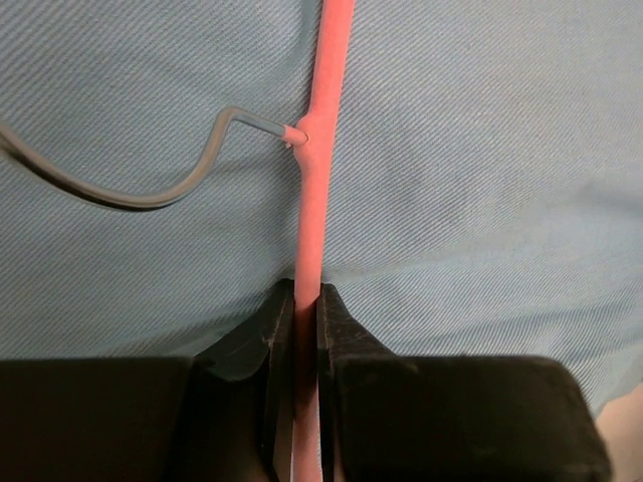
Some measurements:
Depth ordering question: pixel (297, 111) in front of pixel (579, 243) relative to the camera?
yes

Depth ordering question: pixel (403, 366) in front of pixel (252, 129) relative to the camera?
yes

Where along the depth axis is pixel (165, 198), counting from the camera? Tell me briefly.
Estimated at 0.112 m.

Please tell me the depth of pixel (261, 152) as seen from the camera. Tell me briefly.
It's 0.118 m away.

Measure the straight-line distance from pixel (579, 243) to pixel (446, 70). Tell me briefly.
approx 0.122 m

